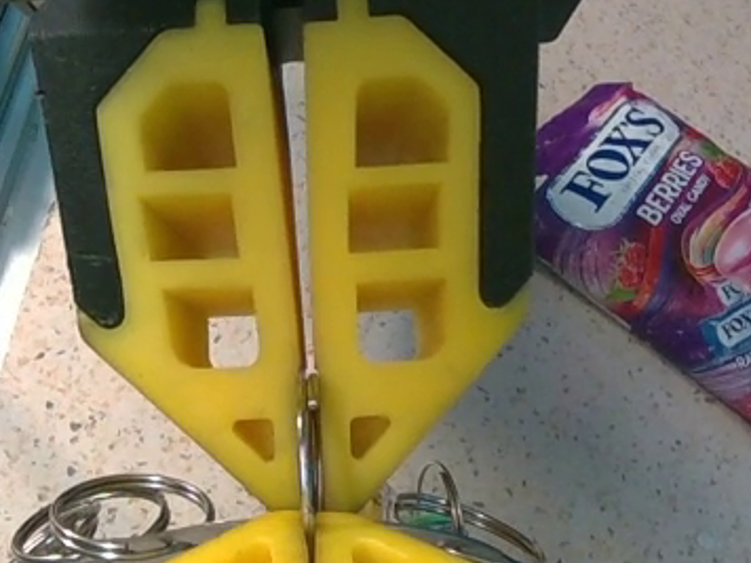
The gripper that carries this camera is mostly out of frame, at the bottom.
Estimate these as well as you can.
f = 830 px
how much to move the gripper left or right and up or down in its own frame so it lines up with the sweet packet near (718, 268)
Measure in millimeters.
You'd move 180 millimeters to the right and 95 millimeters down.
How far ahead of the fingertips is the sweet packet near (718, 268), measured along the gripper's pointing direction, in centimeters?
That'd be 25.3 centimeters.
